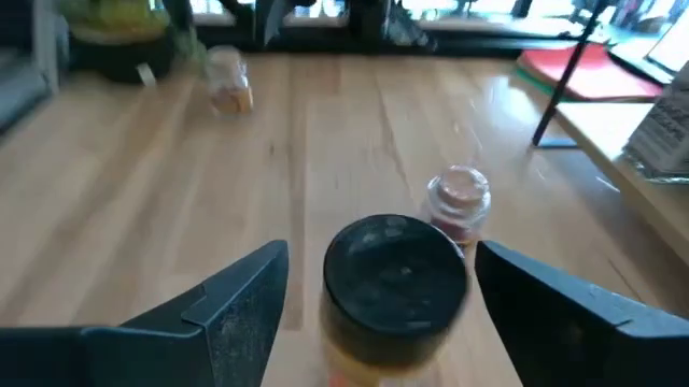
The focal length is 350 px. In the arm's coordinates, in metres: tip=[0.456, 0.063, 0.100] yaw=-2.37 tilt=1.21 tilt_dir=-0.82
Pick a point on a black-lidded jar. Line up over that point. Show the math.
Black-lidded jar: pixel (395, 281)
Where the gripper would land: (384, 259)
Offset right in the image ≈ 0.003 m
Offset up in the image ≈ -0.007 m
Image right, in the arm's axes = (cos(yaw), sin(yaw)) = (cos(-2.37), sin(-2.37)) = (-0.717, -0.697)
Image up, in the arm's axes = (-sin(yaw), cos(yaw)) = (0.697, -0.717)
Move = offset right · image right + offset up · image up = 0.003 · (-0.717, -0.697) + (-0.007) · (0.697, -0.717) = (-0.007, 0.003) m
New position = tip + move = (0.456, 0.063) + (-0.007, 0.003) = (0.449, 0.066) m
Distance to move = √((-0.007)² + 0.003²) = 0.008 m
Lined up before the move (within 0.02 m)? 0.008 < 0.02, so yes
